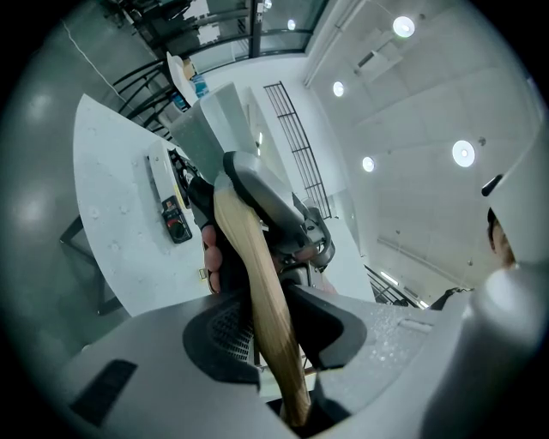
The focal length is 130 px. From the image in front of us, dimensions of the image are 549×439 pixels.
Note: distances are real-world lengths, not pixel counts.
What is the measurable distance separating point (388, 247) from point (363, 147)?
3.97 metres

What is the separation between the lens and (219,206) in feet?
0.33

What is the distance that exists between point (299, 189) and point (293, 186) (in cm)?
24.9

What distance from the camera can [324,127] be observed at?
13.610 ft

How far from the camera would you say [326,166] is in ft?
14.76

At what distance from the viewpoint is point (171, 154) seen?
0.34 m

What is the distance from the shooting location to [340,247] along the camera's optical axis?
298.6cm

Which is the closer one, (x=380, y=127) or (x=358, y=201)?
(x=380, y=127)

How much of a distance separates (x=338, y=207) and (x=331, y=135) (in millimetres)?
2856

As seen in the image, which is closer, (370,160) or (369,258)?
(370,160)

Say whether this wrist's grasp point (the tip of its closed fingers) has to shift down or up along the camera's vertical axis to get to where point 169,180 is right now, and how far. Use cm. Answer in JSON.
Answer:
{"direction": "up", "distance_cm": 17.4}

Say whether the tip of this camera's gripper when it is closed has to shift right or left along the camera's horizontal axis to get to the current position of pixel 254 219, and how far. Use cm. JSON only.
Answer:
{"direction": "left", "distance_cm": 2.2}

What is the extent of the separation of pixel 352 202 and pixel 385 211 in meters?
1.45

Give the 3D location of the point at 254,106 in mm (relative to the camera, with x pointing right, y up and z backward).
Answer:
(-686, 4271, -3910)

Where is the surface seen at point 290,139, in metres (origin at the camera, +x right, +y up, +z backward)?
(0.619, 2.875, -4.115)

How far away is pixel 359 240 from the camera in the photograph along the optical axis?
16.917 ft

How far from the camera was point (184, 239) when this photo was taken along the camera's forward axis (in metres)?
0.34

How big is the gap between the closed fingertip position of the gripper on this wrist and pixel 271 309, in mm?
32

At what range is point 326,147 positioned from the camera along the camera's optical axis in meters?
4.33

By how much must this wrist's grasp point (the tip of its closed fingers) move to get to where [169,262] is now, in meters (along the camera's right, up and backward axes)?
(-0.292, -0.062, -0.184)

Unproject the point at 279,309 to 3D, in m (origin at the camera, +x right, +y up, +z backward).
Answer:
(0.005, -0.062, -0.081)

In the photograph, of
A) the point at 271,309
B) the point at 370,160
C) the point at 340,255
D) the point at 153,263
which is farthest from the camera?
the point at 370,160

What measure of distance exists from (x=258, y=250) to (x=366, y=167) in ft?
16.87

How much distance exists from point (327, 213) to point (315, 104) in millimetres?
4409

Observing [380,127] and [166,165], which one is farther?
[380,127]

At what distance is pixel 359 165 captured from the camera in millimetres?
4053

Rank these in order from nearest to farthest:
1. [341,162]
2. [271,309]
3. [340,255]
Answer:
[271,309] < [340,255] < [341,162]
